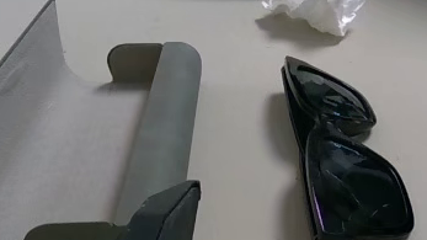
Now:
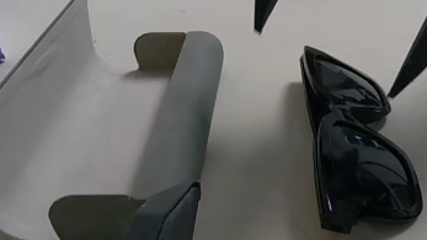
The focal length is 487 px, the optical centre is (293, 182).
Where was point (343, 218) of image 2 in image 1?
[336, 238]
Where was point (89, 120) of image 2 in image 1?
[62, 137]
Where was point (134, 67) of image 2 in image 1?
[108, 79]
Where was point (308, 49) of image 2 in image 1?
[289, 59]
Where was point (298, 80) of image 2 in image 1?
[280, 92]
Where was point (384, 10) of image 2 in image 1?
[362, 18]
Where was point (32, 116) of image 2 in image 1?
[1, 137]
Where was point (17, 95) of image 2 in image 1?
out of view
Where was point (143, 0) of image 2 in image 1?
[114, 9]
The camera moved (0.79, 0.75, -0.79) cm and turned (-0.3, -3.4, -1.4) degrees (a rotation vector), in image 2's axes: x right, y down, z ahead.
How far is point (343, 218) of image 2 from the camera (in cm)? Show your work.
Same point in image 1: (336, 238)
Lens distortion: small
With the camera's turn undone = (336, 238) rotated by (0.3, 3.4, 1.4) degrees = (364, 237)
Parallax in x = 364 − 343 = 21 px
Pixels from centre = 364 − 293 = 71 px
Depth = (focal length × move right − pixels from centre × move ahead) / parallax = (487 × 0.79 − 71 × (-0.79)) / 21 = (384.73 − (-56.09)) / 21 = 440.82 / 21 = 21.0 cm
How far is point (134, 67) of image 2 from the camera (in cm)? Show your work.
Same point in image 1: (108, 79)
Lens distortion: small
With the camera's turn undone = (108, 79) rotated by (0.3, 3.4, 1.4) degrees = (143, 74)
Parallax in x = 143 − 134 = 9 px, too small to triangulate
Estimated depth ≈ 33.6 cm
